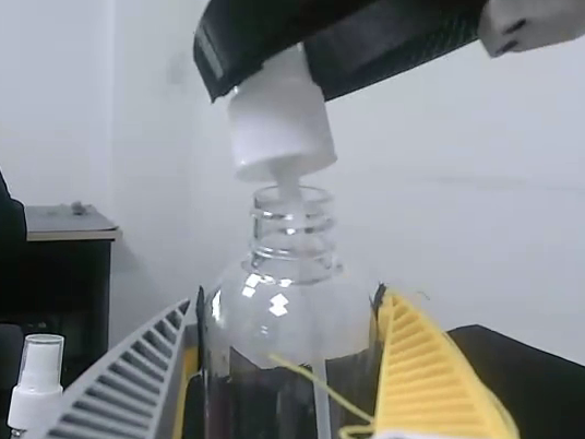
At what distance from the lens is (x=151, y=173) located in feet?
5.527

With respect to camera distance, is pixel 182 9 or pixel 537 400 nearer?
pixel 537 400

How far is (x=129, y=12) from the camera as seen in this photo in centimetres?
164.1

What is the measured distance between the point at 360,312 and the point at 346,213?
870 millimetres

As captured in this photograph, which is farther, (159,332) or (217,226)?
(217,226)

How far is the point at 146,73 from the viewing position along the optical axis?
1.637 meters

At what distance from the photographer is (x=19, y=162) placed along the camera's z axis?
5.336 feet

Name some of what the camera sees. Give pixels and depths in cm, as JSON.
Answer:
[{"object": "open bottle", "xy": [287, 281], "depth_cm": 11.5}]

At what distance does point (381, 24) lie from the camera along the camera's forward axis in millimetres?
179

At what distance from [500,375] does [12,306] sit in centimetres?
154.7

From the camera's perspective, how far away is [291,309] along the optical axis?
11.3cm

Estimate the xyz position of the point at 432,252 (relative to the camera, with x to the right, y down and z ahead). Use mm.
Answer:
(224, 53, 808)

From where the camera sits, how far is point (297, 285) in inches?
4.51

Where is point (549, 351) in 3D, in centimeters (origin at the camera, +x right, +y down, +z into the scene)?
(32.6, 16.7, 65.1)

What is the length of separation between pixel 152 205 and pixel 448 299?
46.40 inches

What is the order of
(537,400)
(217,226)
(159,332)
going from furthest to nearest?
(217,226), (537,400), (159,332)

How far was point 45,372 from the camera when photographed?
0.762 feet

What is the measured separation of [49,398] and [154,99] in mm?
1535
